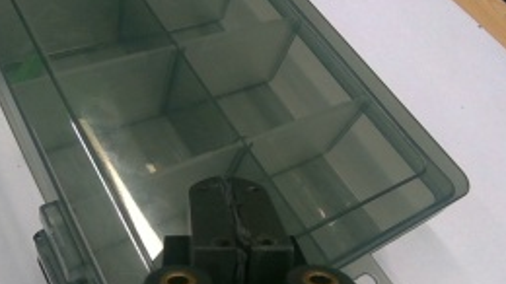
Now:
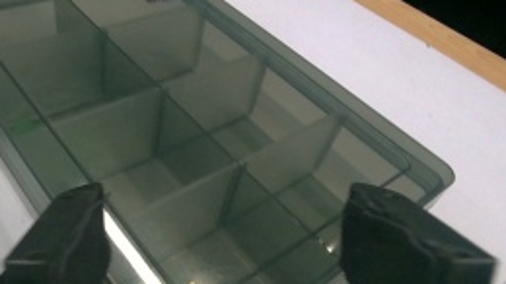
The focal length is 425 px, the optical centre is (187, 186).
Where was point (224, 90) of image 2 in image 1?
[246, 54]
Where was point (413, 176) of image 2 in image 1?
[427, 180]
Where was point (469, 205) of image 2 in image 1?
[481, 210]
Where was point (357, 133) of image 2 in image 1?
[377, 123]
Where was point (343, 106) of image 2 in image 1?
[369, 91]
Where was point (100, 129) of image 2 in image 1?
[106, 82]
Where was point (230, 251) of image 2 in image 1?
hidden
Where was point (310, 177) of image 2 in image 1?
[320, 159]
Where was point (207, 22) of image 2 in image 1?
out of view
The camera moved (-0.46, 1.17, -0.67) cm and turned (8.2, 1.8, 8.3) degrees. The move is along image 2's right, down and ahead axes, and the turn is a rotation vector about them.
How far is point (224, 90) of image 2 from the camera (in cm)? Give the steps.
Same point in image 1: (246, 54)
Lens distortion: small
Without the rotation = (246, 54) rotated by (-8.2, -1.8, -8.3) degrees = (216, 113)
Parallax in y = 113 - 90 = 23 px
Pixels from centre = 113 - 186 = -73 px
Depth = (focal length · move down - pixels from centre · move ahead) / parallax = (425 · 1.17 - (-73) · (-0.67)) / 23 = (497.25 - 48.91) / 23 = 448.34 / 23 = 19.5 cm
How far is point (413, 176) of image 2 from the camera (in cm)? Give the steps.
Same point in image 1: (427, 180)
Lens distortion: small
Without the rotation = (427, 180) rotated by (-8.2, -1.8, -8.3) degrees = (411, 207)
Parallax in y = 207 - 176 = 31 px
Pixels from centre = 207 - 186 = 21 px
Depth = (focal length · move down - pixels from centre · move ahead) / parallax = (425 · 1.17 - 21 · (-0.67)) / 31 = (497.25 - (-14.07)) / 31 = 511.32 / 31 = 16.5 cm
